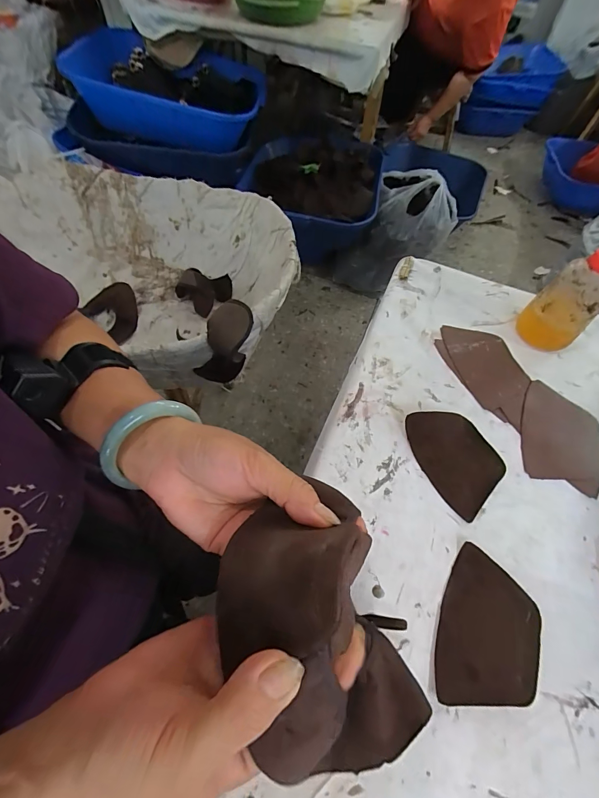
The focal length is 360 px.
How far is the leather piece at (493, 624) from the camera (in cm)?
27.3
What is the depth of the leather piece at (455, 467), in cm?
34.5
